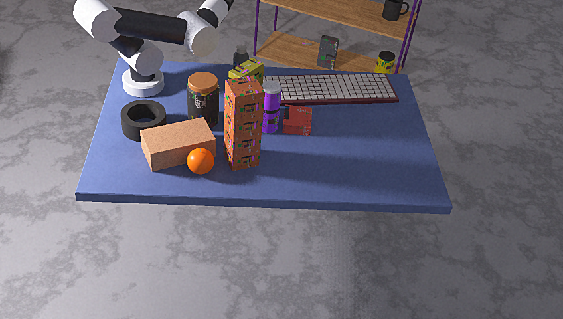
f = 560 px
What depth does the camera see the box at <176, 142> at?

1.32 meters

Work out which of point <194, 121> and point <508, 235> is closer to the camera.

point <194, 121>

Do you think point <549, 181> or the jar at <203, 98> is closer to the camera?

the jar at <203, 98>

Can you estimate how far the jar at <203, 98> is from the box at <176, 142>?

0.14 meters

